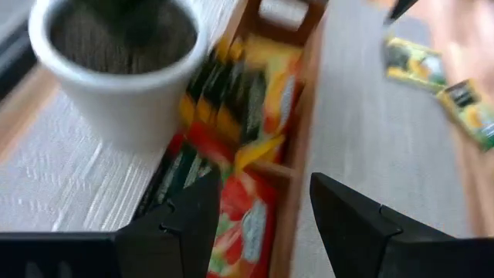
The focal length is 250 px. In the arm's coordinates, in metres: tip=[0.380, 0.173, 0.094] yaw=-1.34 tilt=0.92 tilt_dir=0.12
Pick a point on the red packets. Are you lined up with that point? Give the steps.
Red packets: pixel (235, 208)
Going straight down, the gripper lands at: (257, 208)
Error right in the picture ≈ -0.014 m
Error up in the picture ≈ -0.003 m
Picture right, in the arm's axes = (cos(yaw), sin(yaw)) = (cos(-1.34), sin(-1.34)) = (0.229, -0.973)
Picture up, in the arm's axes = (-sin(yaw), cos(yaw)) = (0.973, 0.229)
Move = error right × picture right + error up × picture up = -0.014 × (0.229, -0.973) + (-0.003) × (0.973, 0.229) = (-0.006, 0.013) m
Target = tip + move = (0.380, 0.173) + (-0.006, 0.013) = (0.374, 0.186) m
Length of the move = √((-0.006)² + 0.013²) = 0.014 m
Lined up (within 0.02 m)? 0.014 < 0.02, so yes
